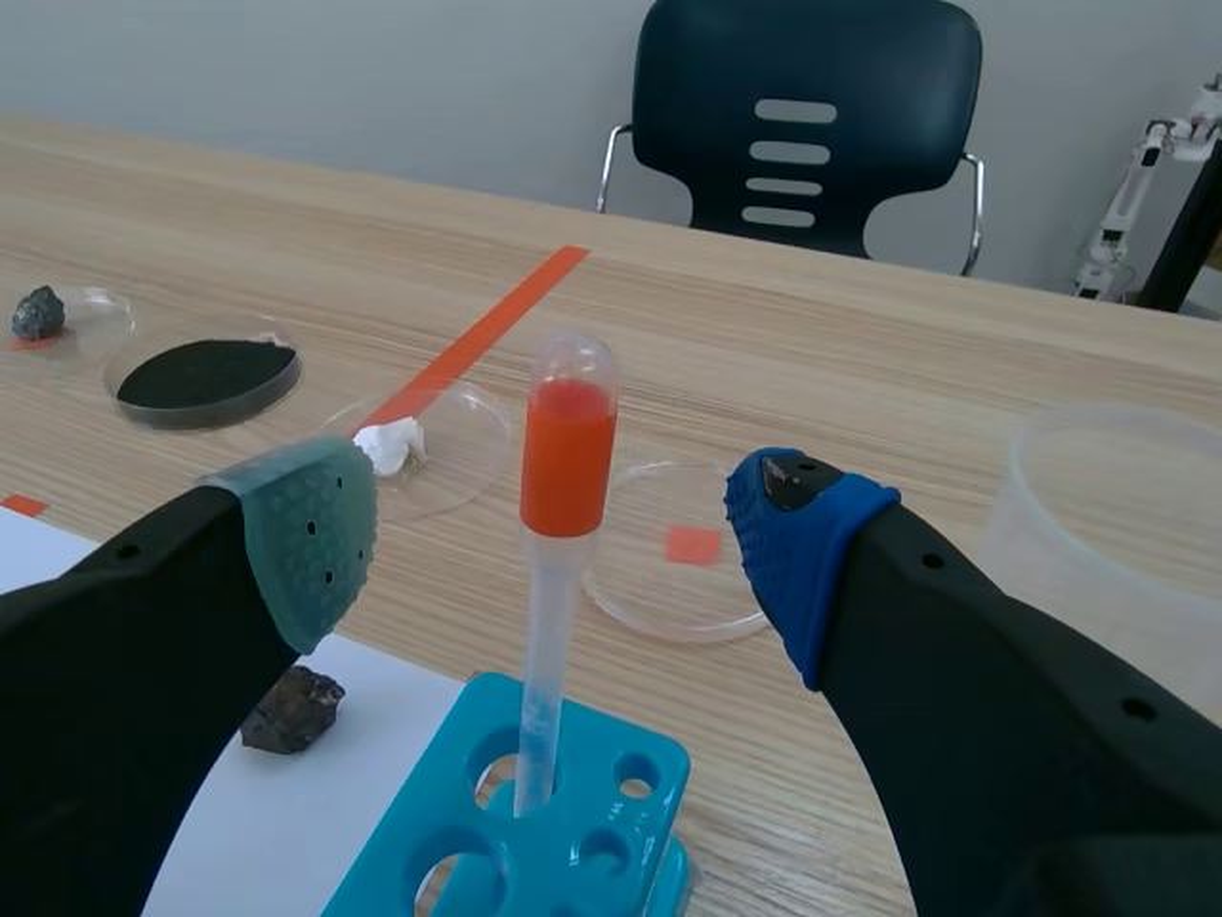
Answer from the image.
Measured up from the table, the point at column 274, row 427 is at 0.0 in.
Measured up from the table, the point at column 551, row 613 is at 4.5 in.
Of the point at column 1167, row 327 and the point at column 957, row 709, the point at column 1167, row 327 is lower.
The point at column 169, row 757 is 4.9 in above the table.
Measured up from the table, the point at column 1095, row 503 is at 2.8 in.
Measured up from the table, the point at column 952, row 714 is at 5.5 in.
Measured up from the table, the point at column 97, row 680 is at 5.6 in.
